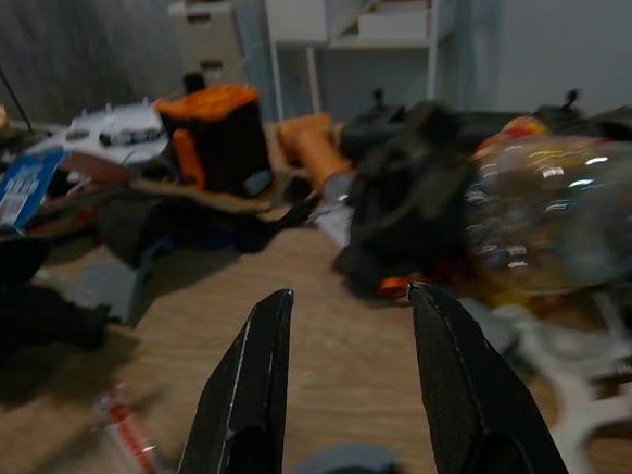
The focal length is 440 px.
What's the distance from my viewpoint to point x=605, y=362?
The depth is 19.8 centimetres.
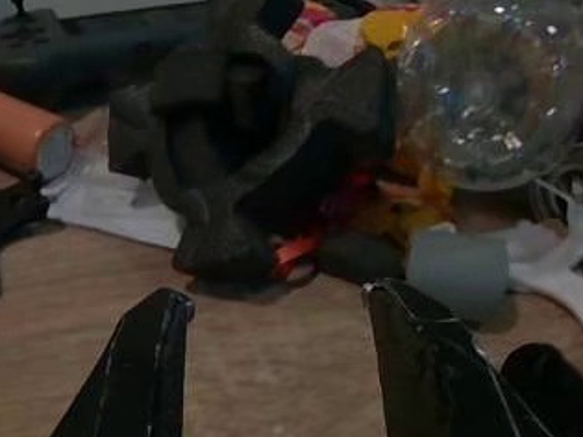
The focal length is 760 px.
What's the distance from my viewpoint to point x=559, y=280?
The depth is 27.6 centimetres.
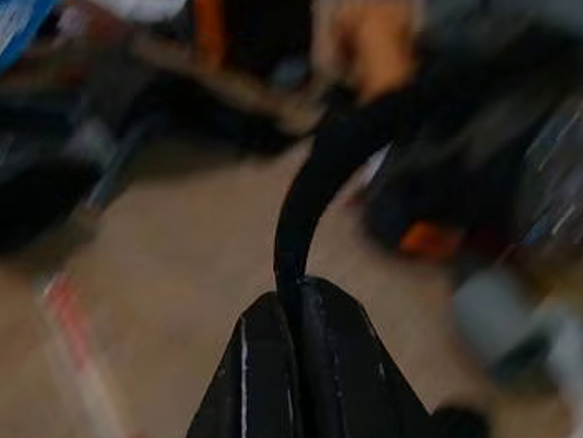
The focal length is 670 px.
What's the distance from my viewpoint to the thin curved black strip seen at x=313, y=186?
The depth is 10.7 centimetres.
